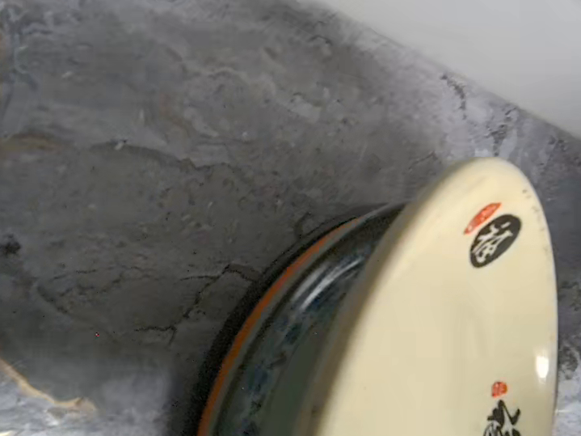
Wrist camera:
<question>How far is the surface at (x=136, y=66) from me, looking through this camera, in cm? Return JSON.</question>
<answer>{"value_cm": 14.2}</answer>
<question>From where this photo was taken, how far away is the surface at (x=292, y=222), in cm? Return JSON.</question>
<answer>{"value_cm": 17.4}</answer>
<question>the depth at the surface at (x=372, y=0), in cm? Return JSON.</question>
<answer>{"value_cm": 15.5}</answer>
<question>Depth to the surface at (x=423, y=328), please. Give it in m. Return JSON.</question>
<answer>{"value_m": 0.140}</answer>
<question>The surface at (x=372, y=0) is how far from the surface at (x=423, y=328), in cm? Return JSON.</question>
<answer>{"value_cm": 8.4}</answer>
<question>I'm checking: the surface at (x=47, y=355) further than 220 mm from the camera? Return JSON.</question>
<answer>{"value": false}</answer>
